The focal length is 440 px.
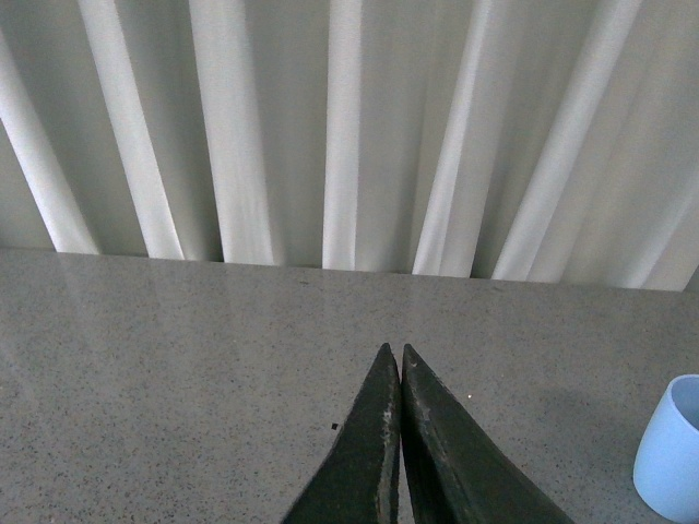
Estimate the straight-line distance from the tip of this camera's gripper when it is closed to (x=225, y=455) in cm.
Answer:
33.8

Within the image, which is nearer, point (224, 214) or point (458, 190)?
point (458, 190)

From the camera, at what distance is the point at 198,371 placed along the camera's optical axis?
0.468 m

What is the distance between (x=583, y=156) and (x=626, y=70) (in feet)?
0.324

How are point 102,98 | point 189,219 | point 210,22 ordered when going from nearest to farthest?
1. point 210,22
2. point 102,98
3. point 189,219

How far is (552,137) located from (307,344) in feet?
1.238

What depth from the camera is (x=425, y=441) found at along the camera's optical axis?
0.236 feet

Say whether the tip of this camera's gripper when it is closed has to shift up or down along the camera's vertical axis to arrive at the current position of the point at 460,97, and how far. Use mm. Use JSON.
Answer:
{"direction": "up", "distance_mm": 214}

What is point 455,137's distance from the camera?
515mm

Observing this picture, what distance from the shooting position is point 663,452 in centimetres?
33.1

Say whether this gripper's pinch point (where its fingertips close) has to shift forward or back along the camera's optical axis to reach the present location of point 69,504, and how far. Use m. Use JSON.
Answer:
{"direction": "forward", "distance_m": 0.242}

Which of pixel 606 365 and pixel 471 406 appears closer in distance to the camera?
pixel 471 406

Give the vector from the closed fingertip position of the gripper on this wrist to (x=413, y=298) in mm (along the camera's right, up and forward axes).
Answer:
(79, -20, 495)

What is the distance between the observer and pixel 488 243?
644mm

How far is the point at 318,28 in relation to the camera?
498mm

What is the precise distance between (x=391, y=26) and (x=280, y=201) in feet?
0.860

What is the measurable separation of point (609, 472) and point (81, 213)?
0.723 metres

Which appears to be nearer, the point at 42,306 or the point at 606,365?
the point at 606,365

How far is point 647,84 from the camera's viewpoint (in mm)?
494

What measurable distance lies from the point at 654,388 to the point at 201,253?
2.017 ft

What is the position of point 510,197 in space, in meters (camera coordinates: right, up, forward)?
(0.222, 0.098, 0.598)

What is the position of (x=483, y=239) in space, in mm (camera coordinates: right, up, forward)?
(198, 43, 644)

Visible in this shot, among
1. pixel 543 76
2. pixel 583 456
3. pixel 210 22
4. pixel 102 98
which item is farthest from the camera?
pixel 102 98

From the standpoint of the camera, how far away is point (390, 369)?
0.286 ft

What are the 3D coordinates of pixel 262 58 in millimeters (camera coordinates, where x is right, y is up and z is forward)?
(-100, 242, 500)

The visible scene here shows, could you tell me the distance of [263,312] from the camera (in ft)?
1.840

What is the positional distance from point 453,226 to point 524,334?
0.547 ft
